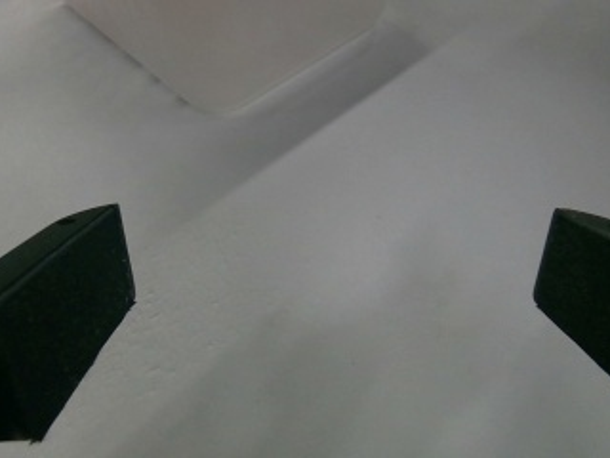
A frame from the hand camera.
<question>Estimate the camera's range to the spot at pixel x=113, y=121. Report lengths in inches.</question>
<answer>Roughly 7.8 inches.</answer>
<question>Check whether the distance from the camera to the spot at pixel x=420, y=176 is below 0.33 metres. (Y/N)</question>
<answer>Y</answer>
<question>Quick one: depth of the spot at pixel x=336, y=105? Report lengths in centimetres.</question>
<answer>I'd estimate 20.2 centimetres.</answer>
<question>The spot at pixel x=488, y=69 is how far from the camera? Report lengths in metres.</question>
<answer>0.215 metres.</answer>
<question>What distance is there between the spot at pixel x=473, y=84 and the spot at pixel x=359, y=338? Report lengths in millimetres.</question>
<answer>Around 146 millimetres, point to point.</answer>
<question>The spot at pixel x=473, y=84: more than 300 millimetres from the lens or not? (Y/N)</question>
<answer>N</answer>
